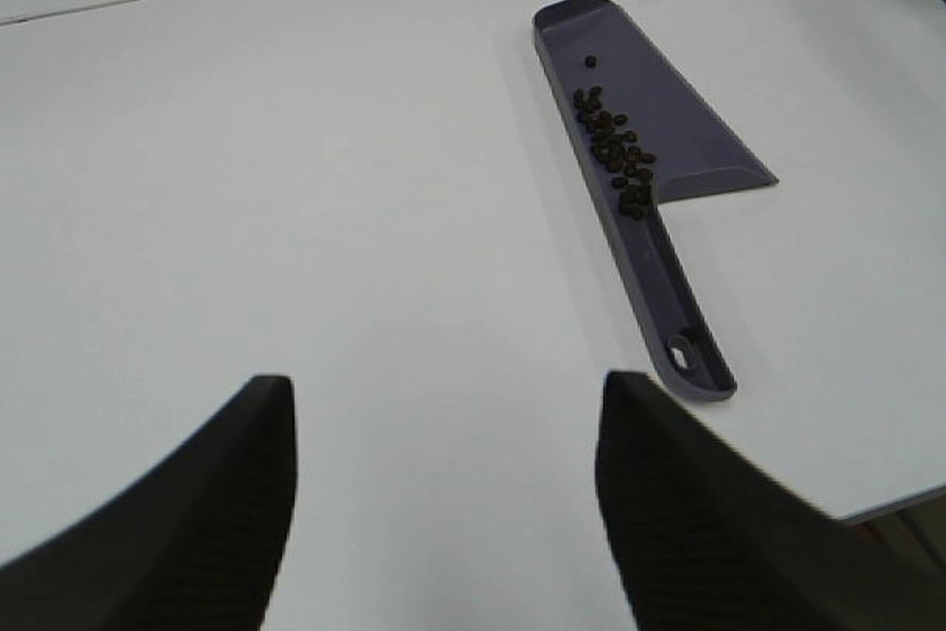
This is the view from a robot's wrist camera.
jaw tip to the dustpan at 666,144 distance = 43 cm.
